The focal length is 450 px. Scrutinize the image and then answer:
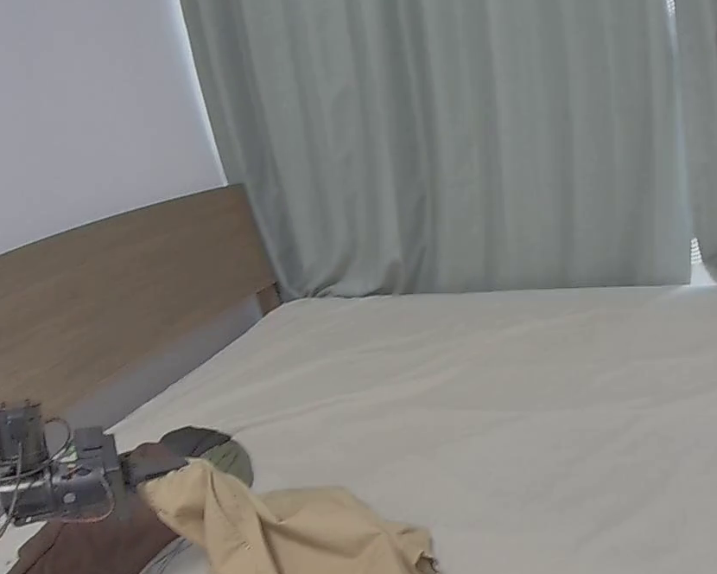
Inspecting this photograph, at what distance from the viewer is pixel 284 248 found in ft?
5.583

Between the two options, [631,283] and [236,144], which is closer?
[631,283]

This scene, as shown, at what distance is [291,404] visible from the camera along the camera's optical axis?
3.064ft

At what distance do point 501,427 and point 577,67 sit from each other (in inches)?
38.48

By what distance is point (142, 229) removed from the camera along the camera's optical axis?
1295 mm

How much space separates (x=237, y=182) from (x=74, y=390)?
925 mm

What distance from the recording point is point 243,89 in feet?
5.121

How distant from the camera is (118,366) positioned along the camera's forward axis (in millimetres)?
1158

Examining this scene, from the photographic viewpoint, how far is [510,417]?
693 mm

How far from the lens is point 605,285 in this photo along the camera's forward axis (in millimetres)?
1234

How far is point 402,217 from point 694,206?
878 millimetres

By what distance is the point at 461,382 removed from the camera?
0.853 meters

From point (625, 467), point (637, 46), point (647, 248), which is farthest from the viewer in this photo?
point (647, 248)

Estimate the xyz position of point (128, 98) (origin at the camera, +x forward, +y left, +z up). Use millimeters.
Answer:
(1365, 741, 613)

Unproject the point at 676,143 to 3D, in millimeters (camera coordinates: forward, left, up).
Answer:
(1008, -825, 423)

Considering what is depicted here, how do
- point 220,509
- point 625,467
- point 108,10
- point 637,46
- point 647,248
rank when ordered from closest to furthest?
point 220,509, point 625,467, point 637,46, point 647,248, point 108,10

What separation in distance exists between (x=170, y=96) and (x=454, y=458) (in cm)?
151.2

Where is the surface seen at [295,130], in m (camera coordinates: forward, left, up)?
(1.538, 0.223, 0.534)

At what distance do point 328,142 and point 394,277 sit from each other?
1.634 feet

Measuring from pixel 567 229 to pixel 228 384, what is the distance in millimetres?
1039

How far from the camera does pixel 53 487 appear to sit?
15.69 inches

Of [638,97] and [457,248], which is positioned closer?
[638,97]

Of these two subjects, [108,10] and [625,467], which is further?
[108,10]
